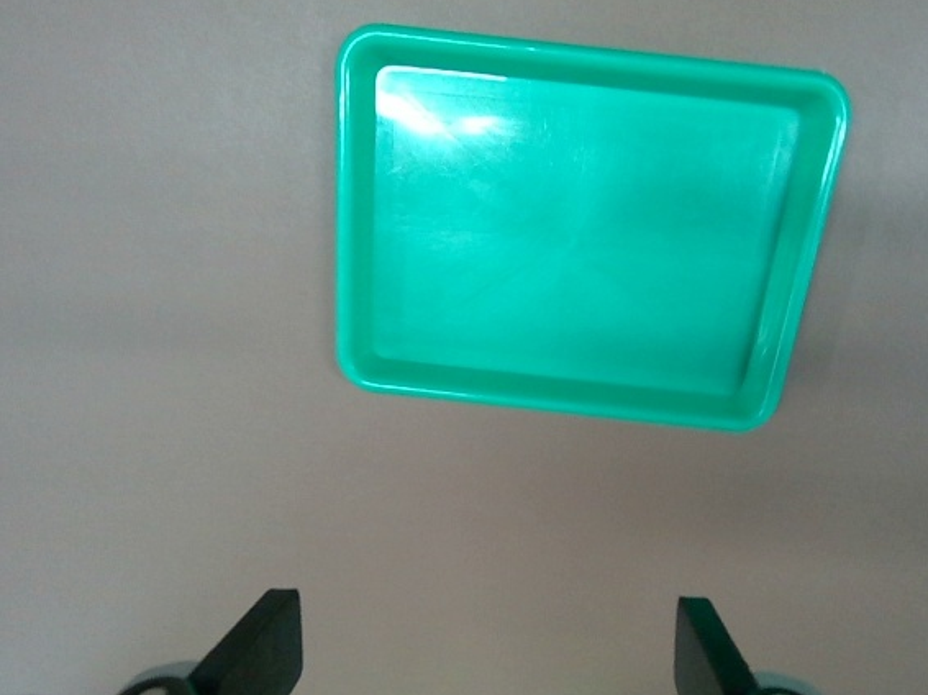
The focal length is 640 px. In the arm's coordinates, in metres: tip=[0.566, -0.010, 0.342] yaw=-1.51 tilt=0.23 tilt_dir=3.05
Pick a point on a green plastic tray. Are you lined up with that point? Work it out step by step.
Green plastic tray: at (577, 228)
Spot straight below the gripper: (532, 333)
Gap right in the picture ≈ 0.035 m
Gap up in the picture ≈ 0.079 m
Picture right, in the arm's axes = (cos(yaw), sin(yaw)) = (cos(-1.51), sin(-1.51)) = (0.061, -0.998)
Picture up, in the arm's axes = (-sin(yaw), cos(yaw)) = (0.998, 0.061)
Move = gap right × picture right + gap up × picture up = 0.035 × (0.061, -0.998) + 0.079 × (0.998, 0.061) = (0.081, -0.030) m
Goal = tip + move = (0.566, -0.010) + (0.081, -0.030) = (0.647, -0.040) m
Length of the move = √(0.081² + (-0.030)²) = 0.086 m
Lined up (within 0.02 m)? 0.086 ≥ 0.02, so no
